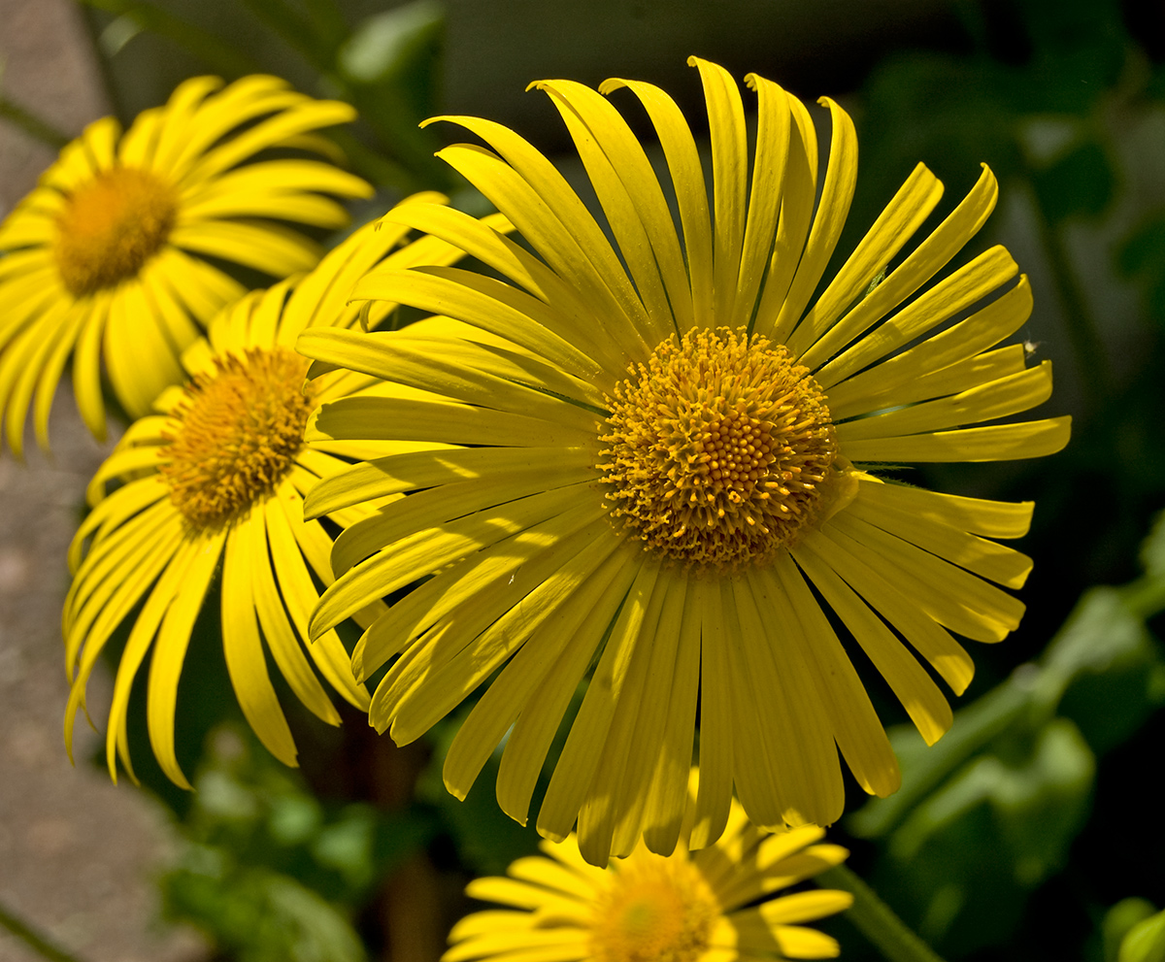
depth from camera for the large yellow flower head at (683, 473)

About 0.115 metres

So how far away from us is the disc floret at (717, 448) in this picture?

About 0.115 metres

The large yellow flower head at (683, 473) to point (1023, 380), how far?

About 0.023 metres

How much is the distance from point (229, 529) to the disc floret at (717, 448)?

About 0.038 metres

